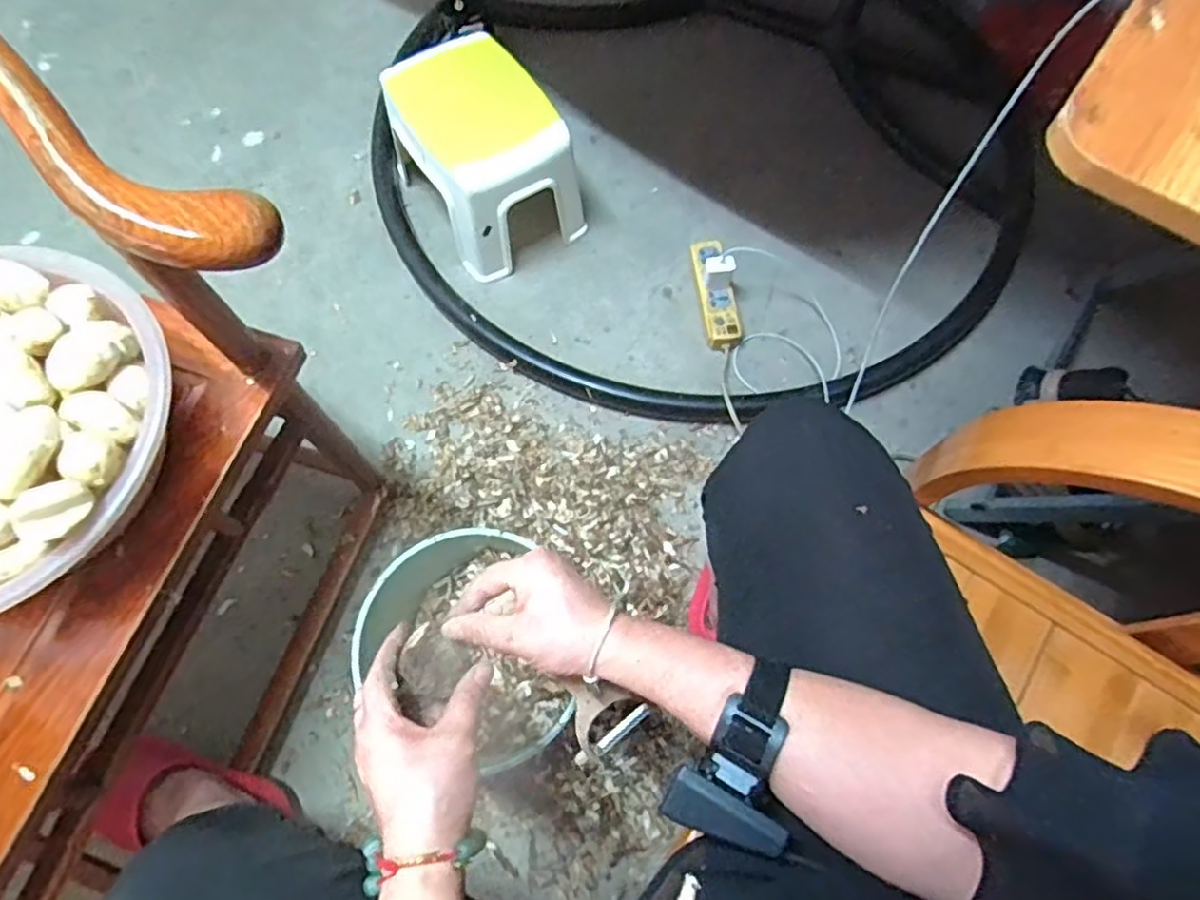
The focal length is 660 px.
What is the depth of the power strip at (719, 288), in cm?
108.2
